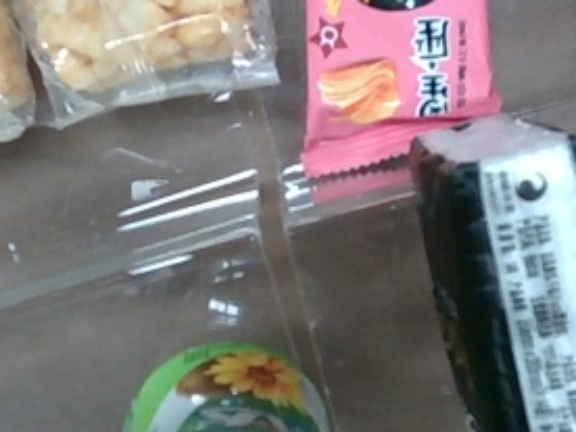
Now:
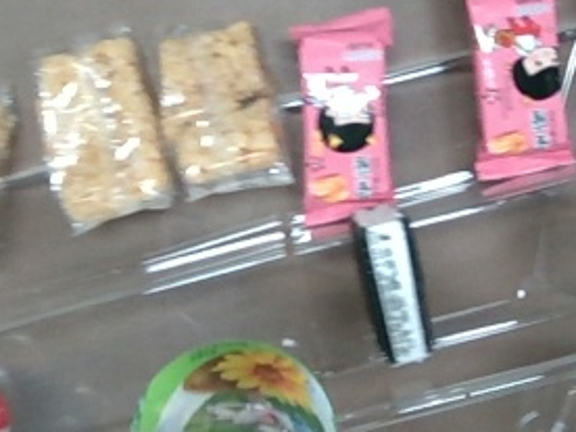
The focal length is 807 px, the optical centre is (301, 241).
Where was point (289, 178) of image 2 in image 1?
[271, 74]
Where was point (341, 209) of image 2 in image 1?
[384, 140]
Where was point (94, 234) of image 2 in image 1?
out of view
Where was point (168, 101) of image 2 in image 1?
out of view
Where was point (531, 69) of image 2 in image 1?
out of view
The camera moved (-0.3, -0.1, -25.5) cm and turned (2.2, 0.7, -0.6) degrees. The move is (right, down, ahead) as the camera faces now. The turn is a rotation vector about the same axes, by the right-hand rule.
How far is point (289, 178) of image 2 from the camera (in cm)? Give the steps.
In image 1: (271, 74)
Lens distortion: small
With the camera's turn undone = (271, 74) rotated by (-2.2, -0.7, 0.6) degrees = (263, 106)
Disparity in y = 106 - 178 = -72 px
Pixels from centre = 106 - 241 = -135 px
Depth = (focal length * move down - pixels from centre * move ahead) / disparity = (807 * (-0.1) - (-135) * (-25.5)) / (-72) = (-80.7 - 3442.5) / (-72) = -3523.2 / (-72) = 48.9 cm
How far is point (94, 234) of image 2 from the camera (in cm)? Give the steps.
In image 1: out of view, so can't triangulate
Depth ~ 53.3 cm
